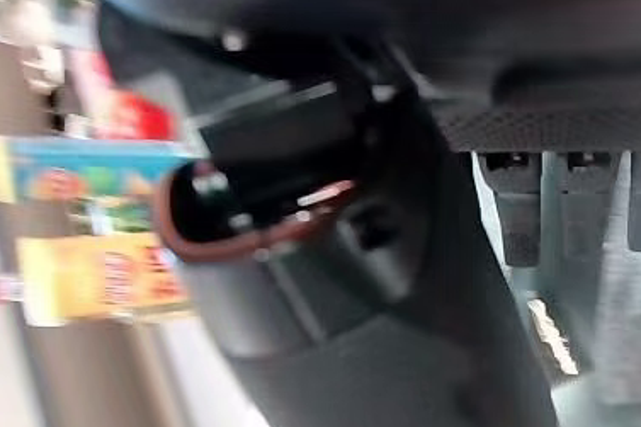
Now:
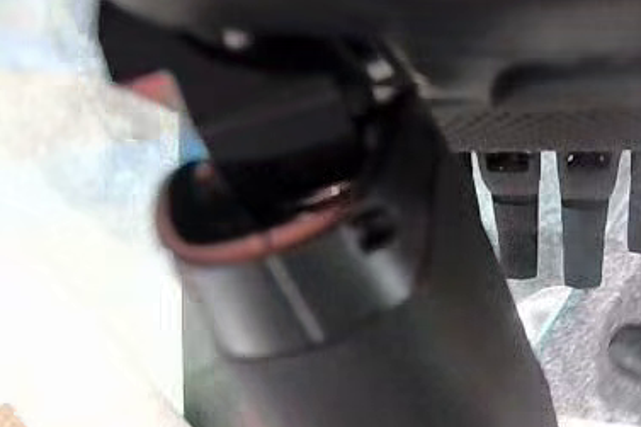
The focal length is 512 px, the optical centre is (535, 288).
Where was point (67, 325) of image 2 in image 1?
hidden
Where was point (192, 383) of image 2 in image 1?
out of view
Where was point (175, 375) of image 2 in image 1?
out of view
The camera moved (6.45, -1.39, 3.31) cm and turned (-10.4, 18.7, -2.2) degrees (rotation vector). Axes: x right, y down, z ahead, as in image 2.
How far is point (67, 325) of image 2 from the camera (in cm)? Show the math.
Match in image 1: hidden, so can't triangulate
Estimated depth: about 35.8 cm
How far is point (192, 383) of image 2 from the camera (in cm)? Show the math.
Match in image 1: out of view, so can't triangulate
Estimated depth: about 36.4 cm
